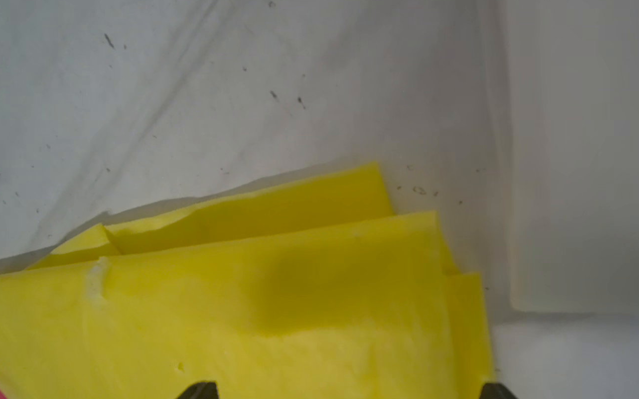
Operator: Can you tell how far the point at <493, 259> is from the camera?
Robot: 101 mm
Operator: Where along the depth axis is the point at <373, 61>, counting from the camera?
Robot: 97 mm
Operator: What's the depth of the point at <550, 107> in this frame?
Robot: 84 mm
